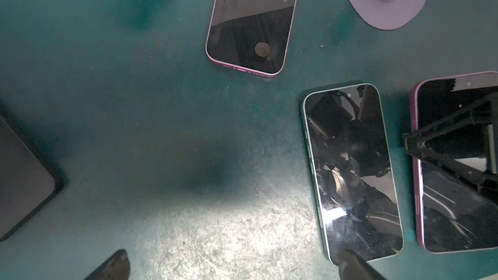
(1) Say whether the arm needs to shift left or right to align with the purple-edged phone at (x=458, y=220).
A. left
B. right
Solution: B
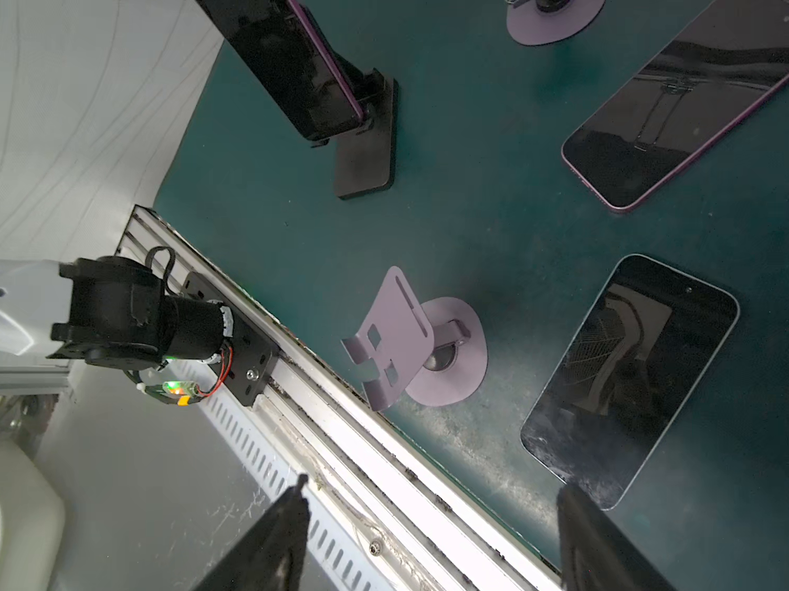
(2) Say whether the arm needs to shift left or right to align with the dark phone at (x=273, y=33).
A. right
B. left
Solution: B
